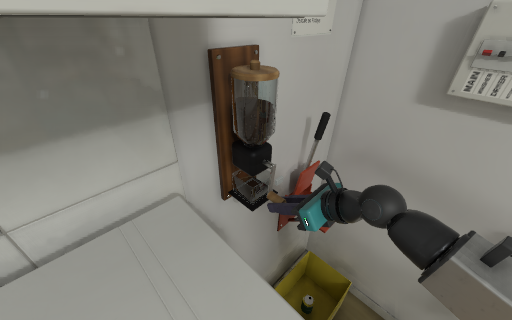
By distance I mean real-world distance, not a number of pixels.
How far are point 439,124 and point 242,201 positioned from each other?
0.747 meters

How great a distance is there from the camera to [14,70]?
0.282 metres

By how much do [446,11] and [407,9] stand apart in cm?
10.8

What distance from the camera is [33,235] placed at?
0.370 m

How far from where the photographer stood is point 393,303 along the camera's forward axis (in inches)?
48.74

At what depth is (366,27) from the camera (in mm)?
831

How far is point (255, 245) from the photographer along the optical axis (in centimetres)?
100.0

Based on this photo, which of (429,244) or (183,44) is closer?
(429,244)

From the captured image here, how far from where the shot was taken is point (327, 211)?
16.88 inches

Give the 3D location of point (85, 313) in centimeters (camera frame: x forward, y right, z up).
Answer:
(28.3, -21.7, -19.6)

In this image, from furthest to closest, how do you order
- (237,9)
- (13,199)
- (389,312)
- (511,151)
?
(389,312) → (511,151) → (13,199) → (237,9)

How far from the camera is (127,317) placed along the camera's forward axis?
0.280m

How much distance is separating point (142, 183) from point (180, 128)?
0.142 metres

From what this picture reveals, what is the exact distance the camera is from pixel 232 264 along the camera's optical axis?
341 millimetres

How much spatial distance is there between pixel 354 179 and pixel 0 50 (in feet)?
3.904

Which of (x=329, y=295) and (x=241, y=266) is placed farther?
(x=329, y=295)

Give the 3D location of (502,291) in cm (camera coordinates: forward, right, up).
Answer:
(24.1, 26.8, -14.3)

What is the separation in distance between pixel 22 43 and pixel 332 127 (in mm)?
1038

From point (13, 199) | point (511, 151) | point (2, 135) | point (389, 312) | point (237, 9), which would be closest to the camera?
point (237, 9)

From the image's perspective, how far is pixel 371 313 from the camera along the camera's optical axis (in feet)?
4.398

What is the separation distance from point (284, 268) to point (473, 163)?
1.127 m

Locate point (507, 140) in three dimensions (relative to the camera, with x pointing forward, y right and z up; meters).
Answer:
(0.681, 0.773, 0.060)

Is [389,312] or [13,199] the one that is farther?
[389,312]
